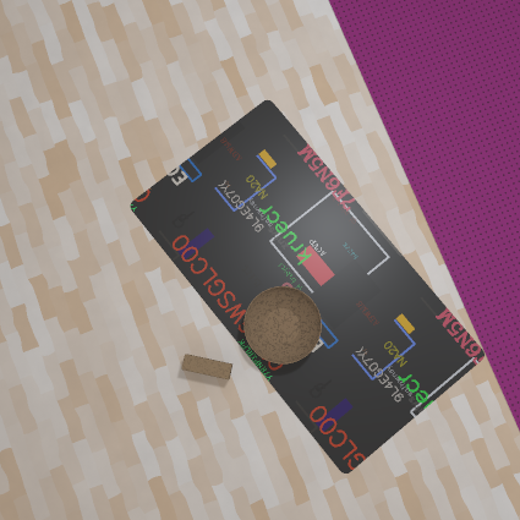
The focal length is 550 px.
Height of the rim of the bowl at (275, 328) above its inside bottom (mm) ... 33 mm
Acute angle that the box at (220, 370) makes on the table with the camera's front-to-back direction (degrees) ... 79 deg
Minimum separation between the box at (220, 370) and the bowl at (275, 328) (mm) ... 36 mm
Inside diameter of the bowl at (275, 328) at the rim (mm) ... 103 mm
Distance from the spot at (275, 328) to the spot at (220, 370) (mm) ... 98 mm
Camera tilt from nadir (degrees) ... 10 deg
